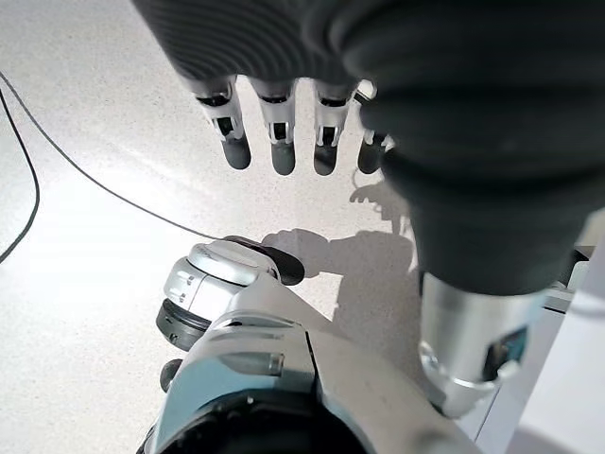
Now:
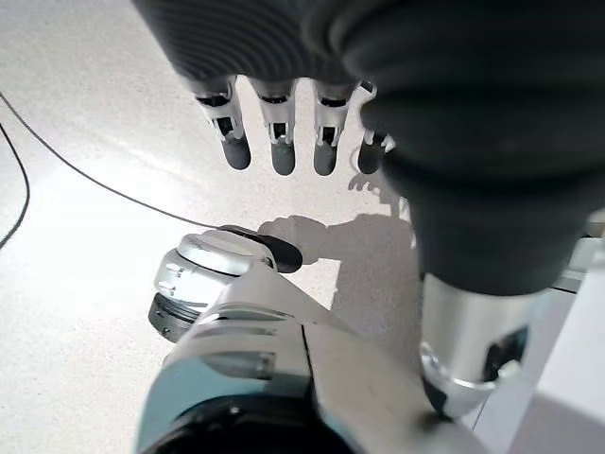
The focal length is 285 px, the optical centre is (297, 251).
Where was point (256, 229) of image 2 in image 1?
[260, 240]
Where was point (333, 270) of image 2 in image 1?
[334, 284]
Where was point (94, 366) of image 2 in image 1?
[93, 371]
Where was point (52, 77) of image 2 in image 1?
[71, 88]
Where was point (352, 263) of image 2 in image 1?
[353, 278]
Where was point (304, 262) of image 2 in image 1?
[306, 275]
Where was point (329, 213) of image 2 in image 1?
[332, 227]
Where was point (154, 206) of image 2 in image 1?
[163, 216]
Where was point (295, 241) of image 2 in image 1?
[298, 254]
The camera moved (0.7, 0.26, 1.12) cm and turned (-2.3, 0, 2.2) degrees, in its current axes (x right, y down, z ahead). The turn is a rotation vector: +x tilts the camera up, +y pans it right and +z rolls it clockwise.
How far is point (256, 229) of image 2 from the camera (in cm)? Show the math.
Same point in image 1: (260, 240)
Lens distortion: small
With the camera's turn undone = (260, 240) rotated by (2.3, 0, -2.2) degrees = (259, 230)
Parallax in x = 259 − 256 = 3 px, too small to triangulate
Estimated depth ≈ 64.3 cm
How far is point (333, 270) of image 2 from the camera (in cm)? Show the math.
Same point in image 1: (334, 284)
Lens distortion: small
With the camera's turn undone = (334, 284) rotated by (2.3, 0, -2.2) degrees = (335, 271)
Parallax in x = 335 − 333 = 2 px, too small to triangulate
Estimated depth ≈ 70.1 cm
